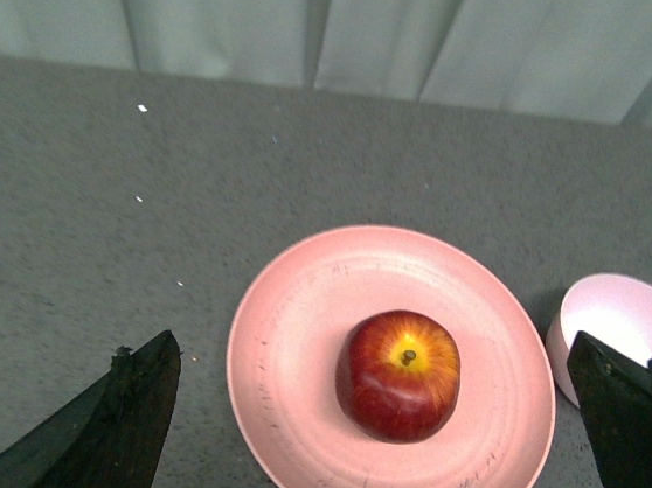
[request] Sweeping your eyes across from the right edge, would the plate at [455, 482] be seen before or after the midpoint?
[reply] before
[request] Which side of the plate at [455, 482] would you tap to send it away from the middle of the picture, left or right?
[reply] left
